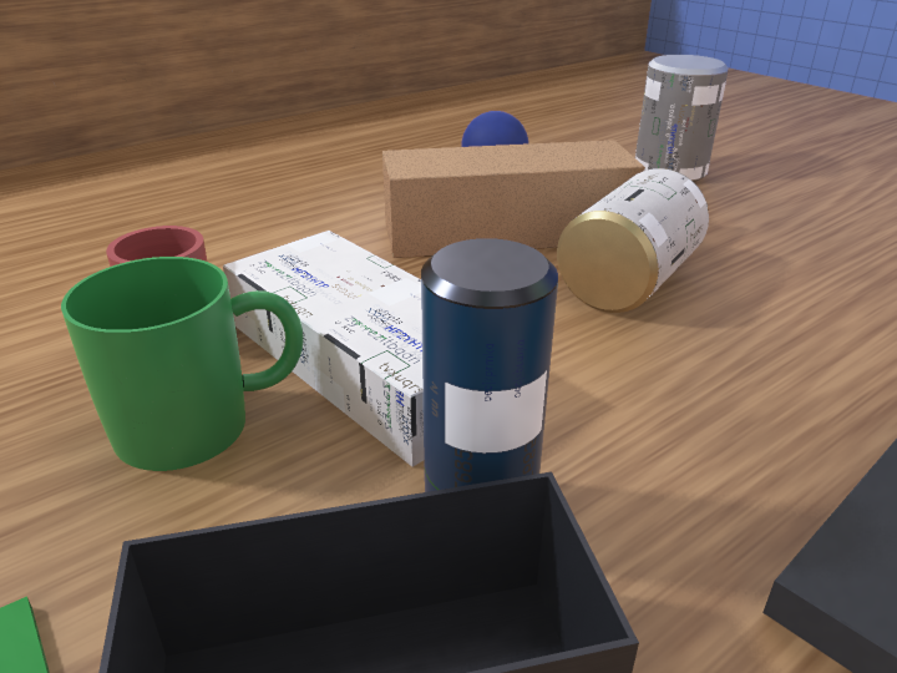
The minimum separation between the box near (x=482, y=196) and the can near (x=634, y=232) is 0.2 inches.
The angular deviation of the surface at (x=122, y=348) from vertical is 0 degrees.
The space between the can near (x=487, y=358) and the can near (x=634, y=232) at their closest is 7.1 inches.
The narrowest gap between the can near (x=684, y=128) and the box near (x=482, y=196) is 3.9 inches.
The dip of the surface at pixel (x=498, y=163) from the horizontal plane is 0 degrees.
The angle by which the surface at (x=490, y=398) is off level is 90 degrees.
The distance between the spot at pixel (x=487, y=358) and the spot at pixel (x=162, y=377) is 6.5 inches.
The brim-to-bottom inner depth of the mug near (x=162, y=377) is 3.3 inches.
